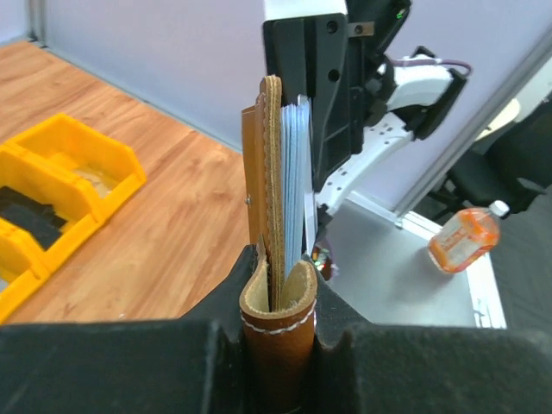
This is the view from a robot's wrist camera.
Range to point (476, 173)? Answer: Roughly 92.1 inches.
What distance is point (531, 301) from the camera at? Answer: Roughly 96.7 inches.
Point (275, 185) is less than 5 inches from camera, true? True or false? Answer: True.
